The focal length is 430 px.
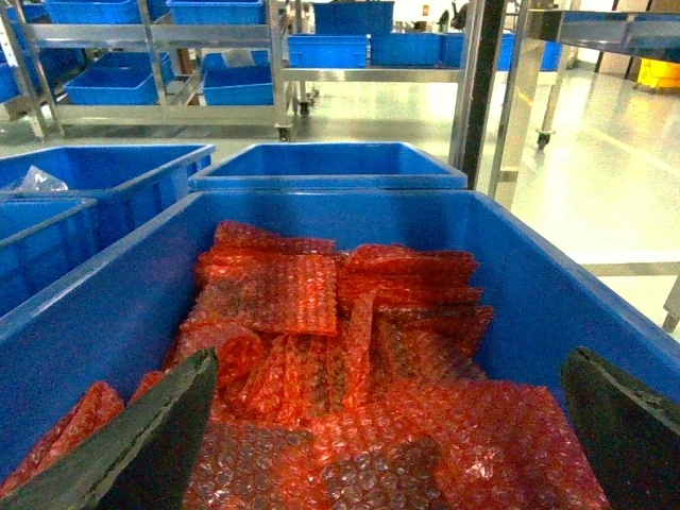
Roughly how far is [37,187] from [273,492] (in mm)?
737

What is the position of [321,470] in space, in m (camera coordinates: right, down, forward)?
(-0.014, 0.112, 0.232)

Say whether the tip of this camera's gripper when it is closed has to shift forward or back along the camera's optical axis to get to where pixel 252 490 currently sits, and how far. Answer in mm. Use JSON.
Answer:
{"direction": "forward", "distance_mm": 111}

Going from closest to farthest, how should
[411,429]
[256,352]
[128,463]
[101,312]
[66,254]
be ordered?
[128,463]
[411,429]
[101,312]
[256,352]
[66,254]

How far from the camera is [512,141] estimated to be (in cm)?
75.4

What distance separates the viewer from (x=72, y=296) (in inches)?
10.17

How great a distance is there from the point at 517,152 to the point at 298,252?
499 millimetres

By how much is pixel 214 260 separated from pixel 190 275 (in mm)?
30

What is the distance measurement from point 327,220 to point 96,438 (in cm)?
45.9

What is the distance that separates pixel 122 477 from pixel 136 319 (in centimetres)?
29.5

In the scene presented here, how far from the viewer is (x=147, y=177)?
60.4cm

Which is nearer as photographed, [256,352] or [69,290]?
[69,290]

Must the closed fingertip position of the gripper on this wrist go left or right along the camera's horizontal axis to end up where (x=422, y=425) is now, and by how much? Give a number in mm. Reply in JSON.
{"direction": "right", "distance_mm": 34}

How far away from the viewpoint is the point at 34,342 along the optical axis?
0.227 metres

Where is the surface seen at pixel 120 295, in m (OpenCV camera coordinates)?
(-0.164, 0.023, 0.309)

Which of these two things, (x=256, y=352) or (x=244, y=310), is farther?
(x=244, y=310)

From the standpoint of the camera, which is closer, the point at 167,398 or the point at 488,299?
the point at 167,398

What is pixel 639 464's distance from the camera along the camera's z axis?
0.078 m

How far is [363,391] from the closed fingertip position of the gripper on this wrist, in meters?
0.198

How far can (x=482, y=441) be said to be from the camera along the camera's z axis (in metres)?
0.229

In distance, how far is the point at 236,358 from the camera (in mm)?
314

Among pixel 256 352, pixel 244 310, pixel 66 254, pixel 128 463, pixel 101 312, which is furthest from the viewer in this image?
pixel 66 254

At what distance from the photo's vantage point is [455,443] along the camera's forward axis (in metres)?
0.230

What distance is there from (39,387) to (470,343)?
13.93 inches

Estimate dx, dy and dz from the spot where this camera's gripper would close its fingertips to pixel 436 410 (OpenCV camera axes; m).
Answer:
(0.044, 0.064, 0.152)

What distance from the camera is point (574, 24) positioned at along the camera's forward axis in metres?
0.638

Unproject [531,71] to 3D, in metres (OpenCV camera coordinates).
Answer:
(0.306, -0.320, 0.703)
